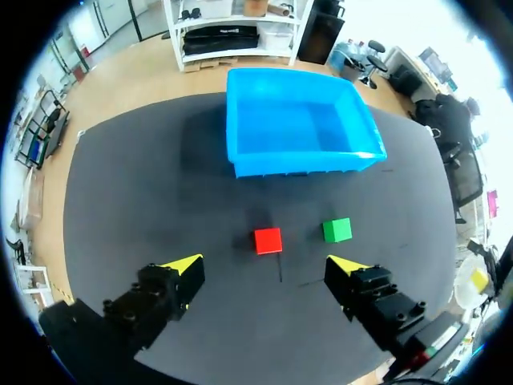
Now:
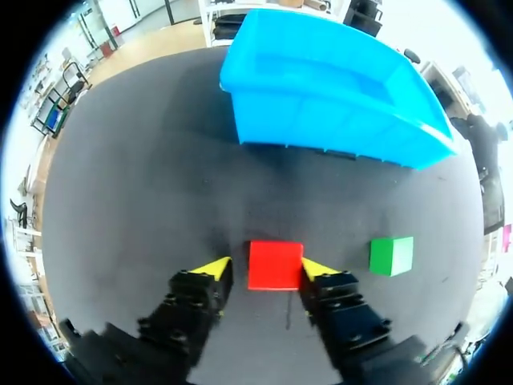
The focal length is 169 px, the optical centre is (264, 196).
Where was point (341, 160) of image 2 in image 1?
[297, 177]
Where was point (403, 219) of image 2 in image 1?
[346, 207]
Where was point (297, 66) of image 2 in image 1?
[265, 110]
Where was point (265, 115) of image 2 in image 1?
[251, 166]
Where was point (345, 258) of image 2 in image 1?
[306, 235]
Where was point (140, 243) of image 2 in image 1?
[185, 246]
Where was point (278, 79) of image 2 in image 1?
[257, 155]
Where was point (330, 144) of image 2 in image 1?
[289, 170]
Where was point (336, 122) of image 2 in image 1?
[288, 163]
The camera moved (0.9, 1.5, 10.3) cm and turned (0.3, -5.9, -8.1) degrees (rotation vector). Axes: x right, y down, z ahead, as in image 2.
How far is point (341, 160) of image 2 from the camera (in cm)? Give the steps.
Match in image 1: (297, 177)
Lens distortion: too large to triangulate
Estimated depth ≈ 13.6 cm
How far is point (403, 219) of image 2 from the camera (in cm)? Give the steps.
Match in image 1: (346, 207)
Lens distortion: too large to triangulate
Estimated depth ≈ 12.9 cm
